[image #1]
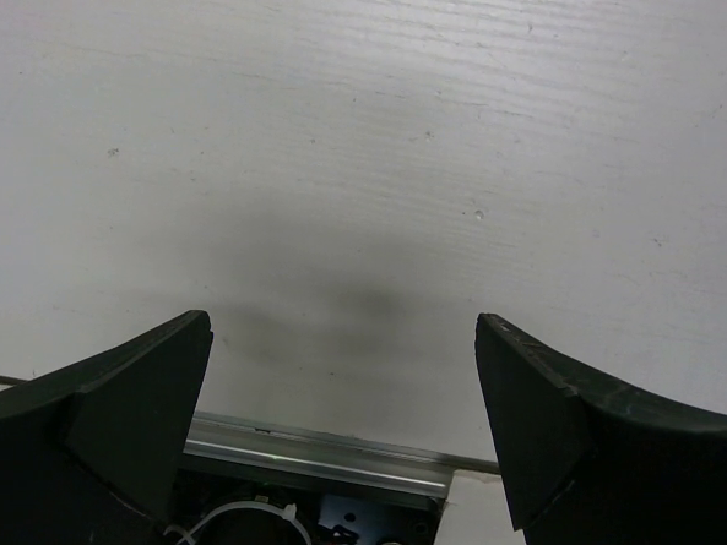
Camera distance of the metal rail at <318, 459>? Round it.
27 cm.
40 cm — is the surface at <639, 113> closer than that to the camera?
Yes.
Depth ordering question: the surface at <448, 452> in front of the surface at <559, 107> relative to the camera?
No.
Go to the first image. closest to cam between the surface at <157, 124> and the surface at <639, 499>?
The surface at <639, 499>.
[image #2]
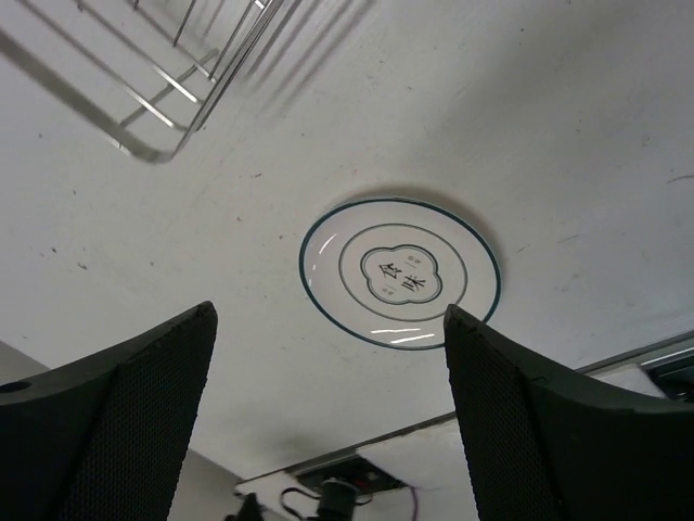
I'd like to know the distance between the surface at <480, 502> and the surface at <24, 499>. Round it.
10 cm.
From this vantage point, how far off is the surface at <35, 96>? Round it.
37 cm.
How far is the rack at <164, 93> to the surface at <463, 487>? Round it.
65 cm.
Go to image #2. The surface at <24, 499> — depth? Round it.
7 cm.
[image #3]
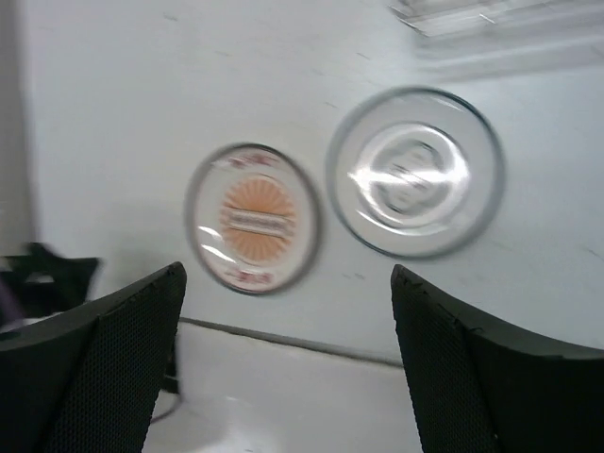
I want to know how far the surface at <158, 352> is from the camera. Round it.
12 cm.
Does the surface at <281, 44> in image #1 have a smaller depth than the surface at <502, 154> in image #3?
Yes.
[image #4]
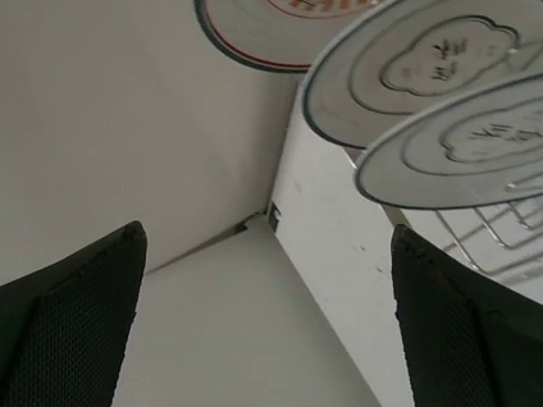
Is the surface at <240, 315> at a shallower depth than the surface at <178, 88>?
No.
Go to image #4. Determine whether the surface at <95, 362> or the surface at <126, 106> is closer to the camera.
The surface at <95, 362>.
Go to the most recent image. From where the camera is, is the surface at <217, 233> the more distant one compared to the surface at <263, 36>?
Yes.
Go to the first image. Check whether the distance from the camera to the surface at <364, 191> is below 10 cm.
No.
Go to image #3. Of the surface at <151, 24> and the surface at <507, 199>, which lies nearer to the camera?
The surface at <507, 199>.
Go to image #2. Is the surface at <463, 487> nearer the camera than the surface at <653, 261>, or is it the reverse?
The surface at <653, 261>.
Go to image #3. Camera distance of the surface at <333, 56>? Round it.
44 cm.
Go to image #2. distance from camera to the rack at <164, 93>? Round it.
34 cm.
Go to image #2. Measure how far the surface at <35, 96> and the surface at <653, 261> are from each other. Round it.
53 cm.
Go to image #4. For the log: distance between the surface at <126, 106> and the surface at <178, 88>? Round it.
7 cm.
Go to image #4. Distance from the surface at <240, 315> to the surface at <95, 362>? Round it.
99 cm.
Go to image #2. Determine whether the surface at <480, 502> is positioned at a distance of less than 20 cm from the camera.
Yes.
